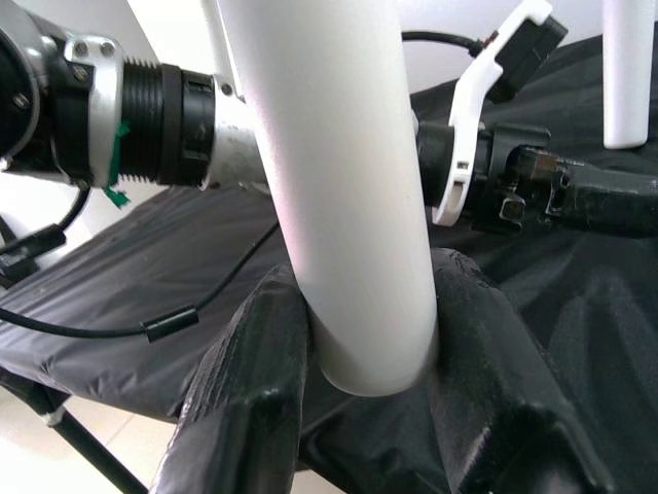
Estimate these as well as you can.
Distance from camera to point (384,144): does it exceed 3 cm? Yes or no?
yes
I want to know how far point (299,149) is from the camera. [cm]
~6.6 cm
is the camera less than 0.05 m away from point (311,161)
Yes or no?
no
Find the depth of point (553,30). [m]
~0.199 m
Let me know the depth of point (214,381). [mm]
~62 mm
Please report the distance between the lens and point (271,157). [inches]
~2.7 in
